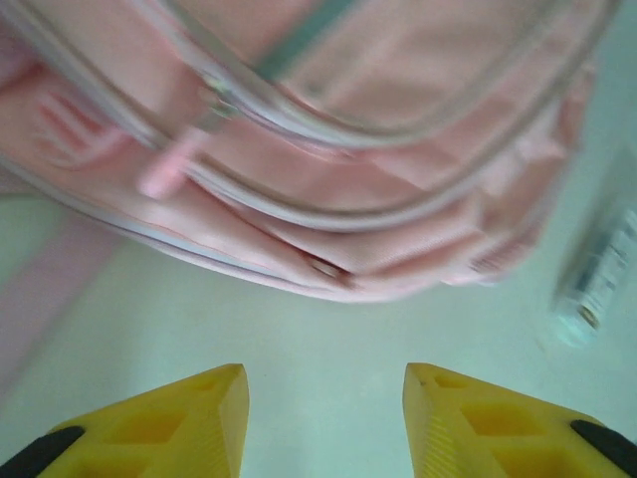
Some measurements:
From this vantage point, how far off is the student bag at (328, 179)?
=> Approximately 15.4 centimetres
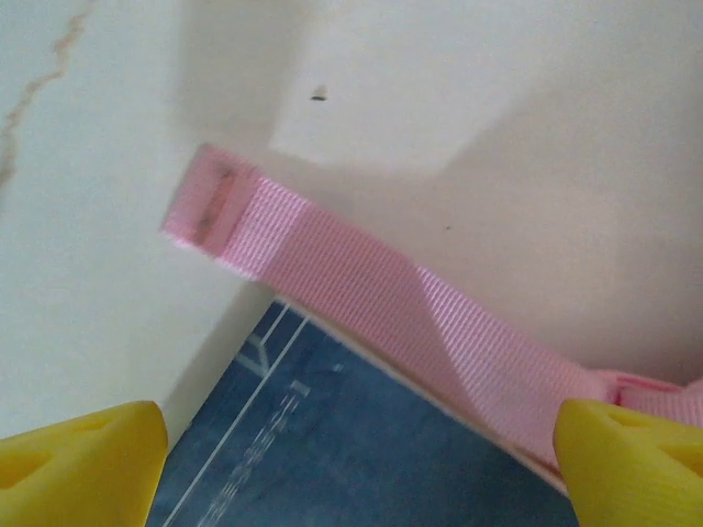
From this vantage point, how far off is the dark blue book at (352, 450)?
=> Approximately 10.5 centimetres
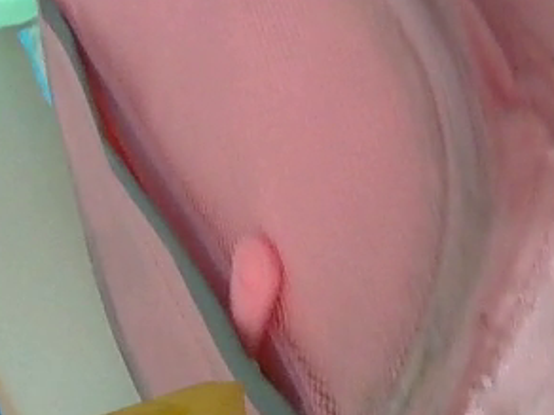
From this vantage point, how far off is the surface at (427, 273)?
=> Approximately 13.1 centimetres
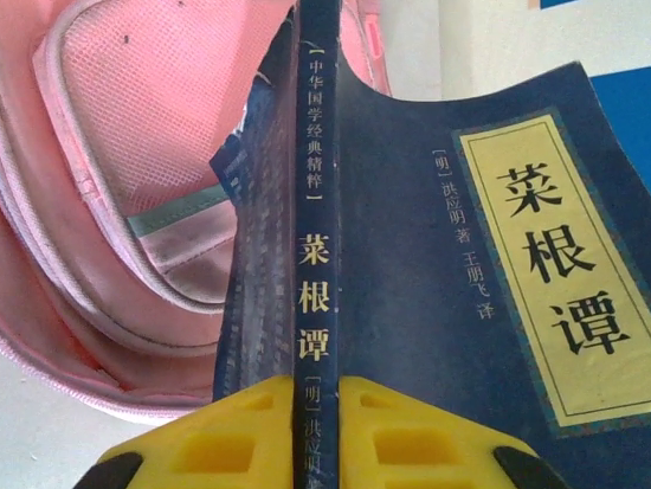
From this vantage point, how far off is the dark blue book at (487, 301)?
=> Approximately 14.2 centimetres
